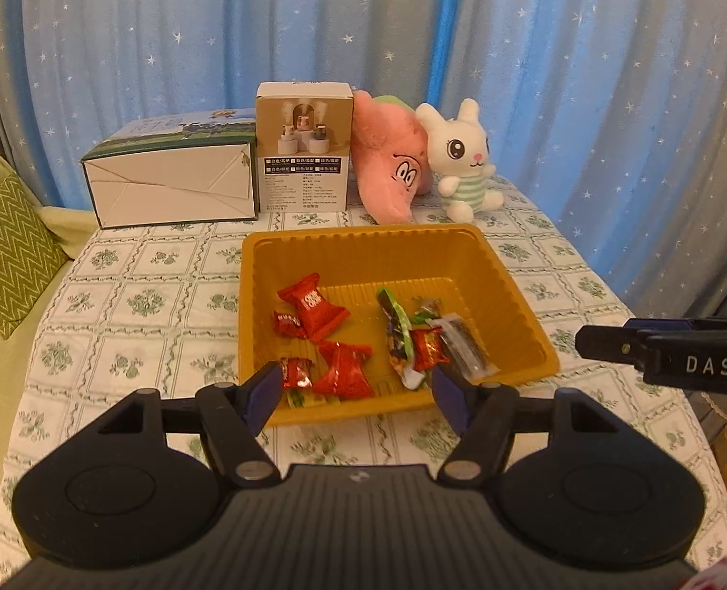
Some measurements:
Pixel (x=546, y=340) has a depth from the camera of 0.30 m.
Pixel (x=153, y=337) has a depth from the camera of 0.33 m.
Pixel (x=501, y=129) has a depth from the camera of 0.65 m.
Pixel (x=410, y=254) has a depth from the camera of 0.41 m.
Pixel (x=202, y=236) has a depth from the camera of 0.46 m.
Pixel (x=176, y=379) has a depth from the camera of 0.30 m.
